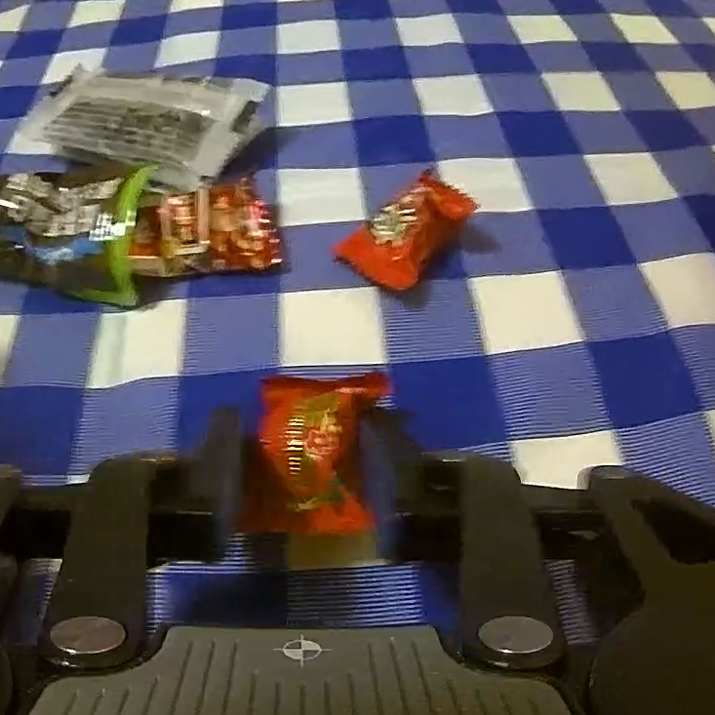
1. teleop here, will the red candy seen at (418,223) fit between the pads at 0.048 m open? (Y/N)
Y
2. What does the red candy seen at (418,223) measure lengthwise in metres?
0.036 m
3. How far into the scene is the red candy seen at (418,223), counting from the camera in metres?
0.204 m
